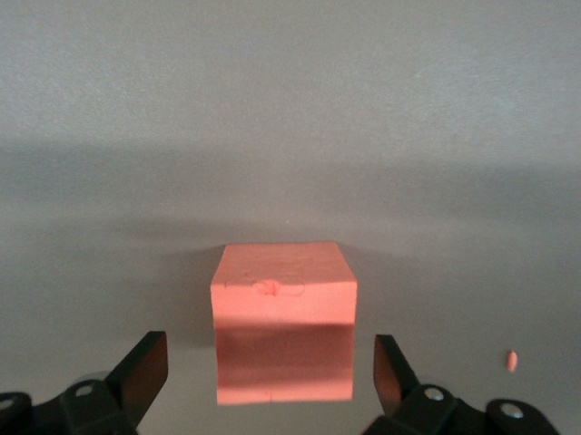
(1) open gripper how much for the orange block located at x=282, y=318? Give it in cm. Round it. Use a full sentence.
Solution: A gripper closing on the orange block located at x=282, y=318 needs an opening of about 6 cm.
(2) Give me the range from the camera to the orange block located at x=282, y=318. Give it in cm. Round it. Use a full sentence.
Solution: The orange block located at x=282, y=318 sits 15 cm from the camera.
